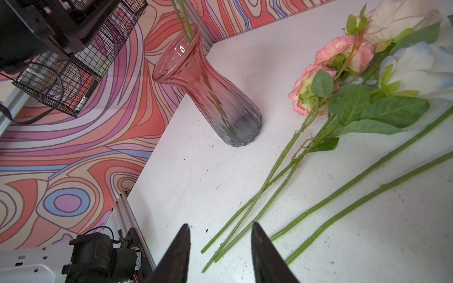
**Suppose the tall cream-white rose at (398, 15) and the pink vase switched positions. On which side of the pink vase would the tall cream-white rose at (398, 15) then be, right or left?
Options: left | right**
left

**Turn the photo upside down with a half-turn. Is the pink vase then to the left or right of the tall cream-white rose at (398, 15)?
Options: left | right**
right

**If a scanner read this picture from top to bottom, which of the tall cream-white rose at (398, 15) or the pink vase would get scanned last?
Options: the pink vase | the tall cream-white rose**
the pink vase

